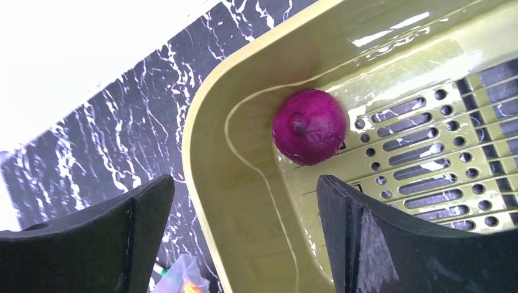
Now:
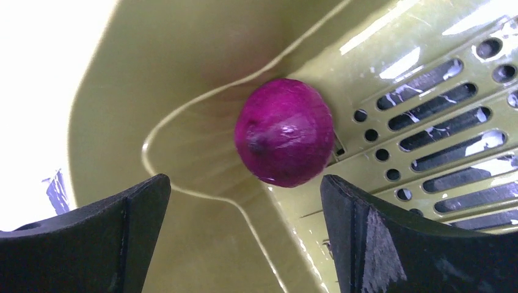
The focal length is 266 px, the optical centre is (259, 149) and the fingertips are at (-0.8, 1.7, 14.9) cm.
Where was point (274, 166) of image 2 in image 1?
[307, 145]
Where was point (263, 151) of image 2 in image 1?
[303, 133]
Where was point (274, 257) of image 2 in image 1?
[283, 221]
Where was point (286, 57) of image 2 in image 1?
[323, 75]
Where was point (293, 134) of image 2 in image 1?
[324, 125]
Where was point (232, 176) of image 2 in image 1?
[264, 153]
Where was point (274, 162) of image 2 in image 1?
[308, 142]
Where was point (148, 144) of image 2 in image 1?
[231, 114]
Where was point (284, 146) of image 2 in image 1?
[317, 132]
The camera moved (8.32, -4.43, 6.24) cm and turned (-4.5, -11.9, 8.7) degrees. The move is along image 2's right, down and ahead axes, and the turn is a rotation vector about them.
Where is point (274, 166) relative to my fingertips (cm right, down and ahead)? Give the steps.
In image 1: (307, 145)
Lens distortion: small
Corrected for the turn = (307, 145) rotated by (4.5, 11.9, -8.7) degrees = (364, 111)
Shift in x = 364 - 274 = 90 px
Pixels from centre = 364 - 259 = 105 px
Depth = (focal length × move right - pixels from centre × move ahead) / shift = (266 × 8.32 - 105 × 6.24) / 90 = (2213.12 - 655.2) / 90 = 1557.92 / 90 = 17.3 cm
Right of the camera = (x - centre x) × depth / focal length = (274 - 259) × 17.3 / 266 = 1.0 cm
Down from the camera = (y - centre y) × depth / focal length = (166 - 149) × 17.3 / 266 = 1.1 cm
From the fingertips = (right, down, depth) - fingertips = (1.0, 1.1, 17.3) - (-0.8, 1.7, 14.9) = (1.8, -0.6, 2.4) cm
Between the fingers? no
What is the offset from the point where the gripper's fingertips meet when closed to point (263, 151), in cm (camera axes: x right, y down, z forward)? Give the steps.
In image 1: (303, 133)
Lens distortion: small
Corrected for the turn = (303, 133) rotated by (4.5, 11.9, -8.7) degrees = (358, 99)
Shift in x = 358 - 263 = 95 px
Pixels from centre = 358 - 259 = 99 px
Depth = (focal length × move right - pixels from centre × move ahead) / shift = (266 × 8.32 - 99 × 6.24) / 95 = (2213.12 - 617.76) / 95 = 1595.36 / 95 = 16.8 cm
Right of the camera = (x - centre x) × depth / focal length = (263 - 259) × 16.8 / 266 = 0.3 cm
Down from the camera = (y - centre y) × depth / focal length = (151 - 149) × 16.8 / 266 = 0.1 cm
From the fingertips = (right, down, depth) - fingertips = (0.3, 0.1, 16.8) - (-0.8, 1.7, 14.9) = (1.1, -1.6, 1.9) cm
Between the fingers? no
